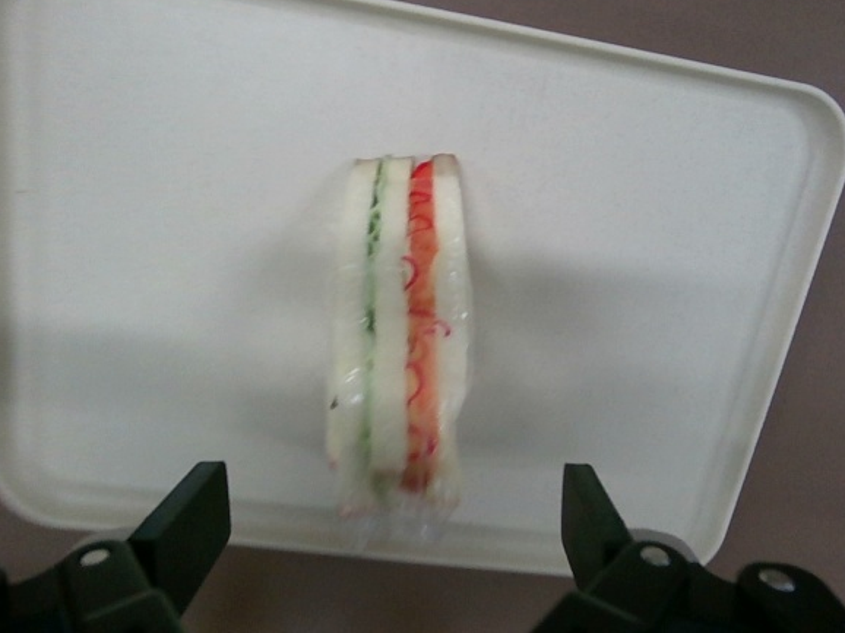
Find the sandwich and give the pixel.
(404, 341)

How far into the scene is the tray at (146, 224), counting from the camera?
Around 25.5 centimeters

